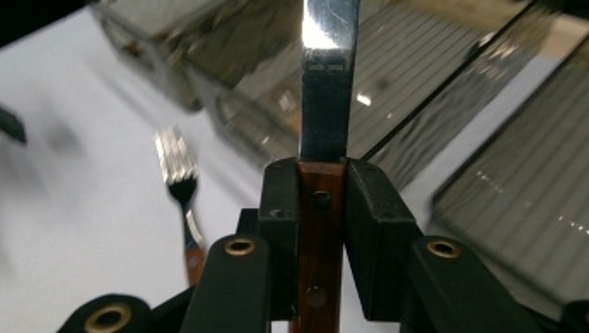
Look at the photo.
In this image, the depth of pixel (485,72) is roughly 9.4 inches.
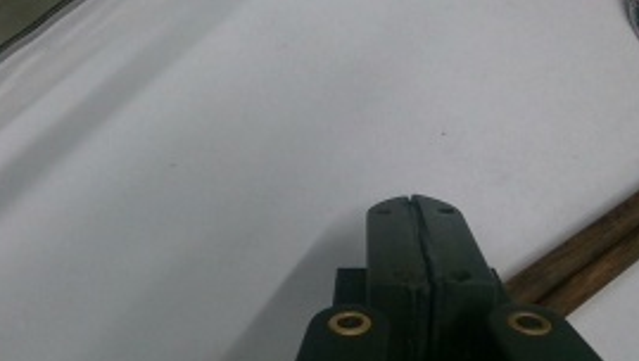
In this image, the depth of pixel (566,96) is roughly 5.4 inches.
